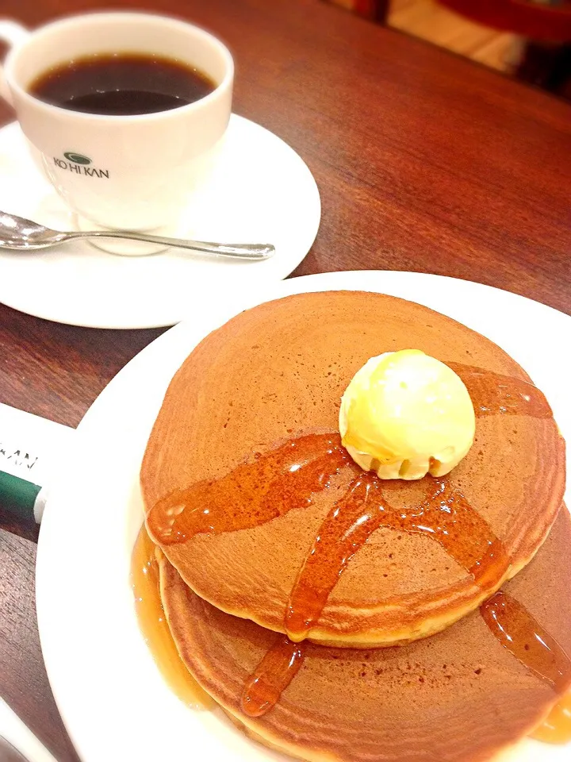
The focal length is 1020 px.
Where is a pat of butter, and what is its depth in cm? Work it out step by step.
Position in the image: (406, 416)
Edge pixels: (341, 402), (474, 432)
Size in the image = sqrt((474 - 341)**2 + (432 - 402)**2) = 136 px
Actual size ~ 4.2 cm
Depth = focal length * actual size / size in the image = 1020 * 4.2 / 136 = 31.5 cm
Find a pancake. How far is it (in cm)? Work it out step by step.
Position in the image: (296, 475)
Edge pixels: (147, 450), (560, 504)
Size in the image = sqrt((560 - 147)**2 + (504 - 450)**2) = 417 px
Actual size ~ 13.2 cm
Depth = focal length * actual size / size in the image = 1020 * 13.2 / 417 = 32.3 cm
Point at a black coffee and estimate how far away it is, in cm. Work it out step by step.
Position in the image: (121, 85)
Edge pixels: (28, 88), (213, 83)
Size in the image = sqrt((213 - 28)**2 + (88 - 83)**2) = 185 px
Actual size ~ 7.5 cm
Depth = focal length * actual size / size in the image = 1020 * 7.5 / 185 = 41.4 cm
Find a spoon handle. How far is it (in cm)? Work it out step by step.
Position in the image: (188, 244)
Edge pixels: (67, 233), (274, 252)
Size in the image = sqrt((274 - 67)**2 + (252 - 233)**2) = 208 px
Actual size ~ 8.3 cm
Depth = focal length * actual size / size in the image = 1020 * 8.3 / 208 = 40.7 cm
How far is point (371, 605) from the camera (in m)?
0.301
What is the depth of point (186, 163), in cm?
39.0
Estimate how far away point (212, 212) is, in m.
0.435
